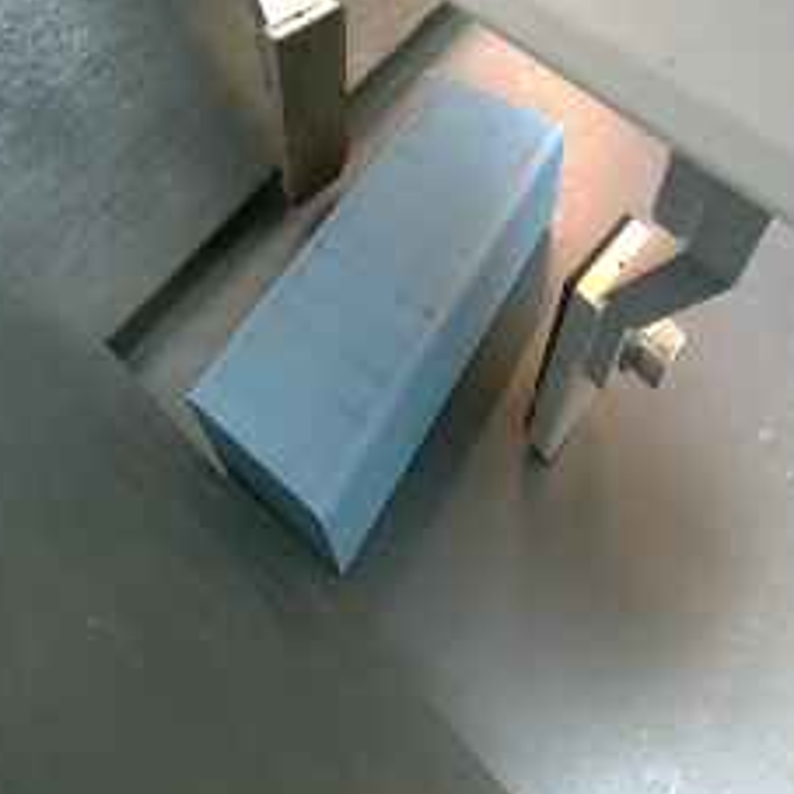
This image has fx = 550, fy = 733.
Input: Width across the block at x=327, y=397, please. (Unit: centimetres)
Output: Maybe 4.5 centimetres.
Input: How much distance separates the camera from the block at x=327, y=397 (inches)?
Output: 4.4 inches from the camera.
